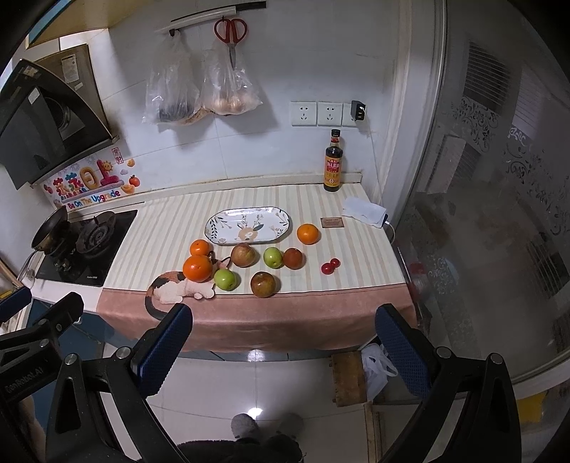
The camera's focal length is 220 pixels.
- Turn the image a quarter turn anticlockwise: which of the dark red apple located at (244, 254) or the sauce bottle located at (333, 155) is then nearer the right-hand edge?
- the dark red apple
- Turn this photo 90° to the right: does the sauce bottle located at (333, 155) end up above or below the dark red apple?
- below
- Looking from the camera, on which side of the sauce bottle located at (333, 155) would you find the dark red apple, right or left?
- left
